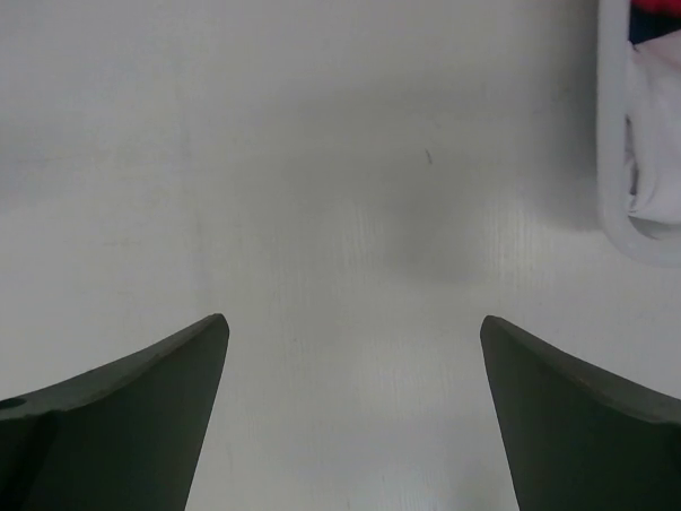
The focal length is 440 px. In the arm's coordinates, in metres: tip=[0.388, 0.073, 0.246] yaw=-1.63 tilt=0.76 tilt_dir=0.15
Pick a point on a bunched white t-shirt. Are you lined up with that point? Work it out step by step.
Bunched white t-shirt: at (674, 147)
Where the gripper would land if lowered vertically: (404, 259)
Offset right in the image: about 0.152 m
Offset up in the image: about 0.074 m
Image right, in the arm's axes = (cos(yaw), sin(yaw)) = (cos(-1.63), sin(-1.63)) = (-0.059, -0.998)
Image up, in the arm's axes = (-sin(yaw), cos(yaw)) = (0.998, -0.059)
Move = offset right * image right + offset up * image up = 0.152 * (-0.059, -0.998) + 0.074 * (0.998, -0.059) = (0.065, -0.156) m
Target = tip + move = (0.388, 0.073) + (0.065, -0.156) = (0.453, -0.083) m
Length of the move = sqrt(0.065^2 + (-0.156)^2) = 0.169 m
Lined up (within 0.02 m)? 0.169 >= 0.02, so no
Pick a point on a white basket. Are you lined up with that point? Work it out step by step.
White basket: at (610, 113)
Where the gripper would land if lowered vertically: (404, 259)
Offset right in the image: about 0.117 m
Offset up in the image: about 0.092 m
Image right, in the arm's axes = (cos(yaw), sin(yaw)) = (cos(-1.63), sin(-1.63)) = (-0.059, -0.998)
Image up, in the arm's axes = (-sin(yaw), cos(yaw)) = (0.998, -0.059)
Move = offset right * image right + offset up * image up = 0.117 * (-0.059, -0.998) + 0.092 * (0.998, -0.059) = (0.085, -0.122) m
Target = tip + move = (0.388, 0.073) + (0.085, -0.122) = (0.473, -0.049) m
Length of the move = sqrt(0.085^2 + (-0.122)^2) = 0.149 m
Lined up (within 0.02 m)? 0.149 >= 0.02, so no
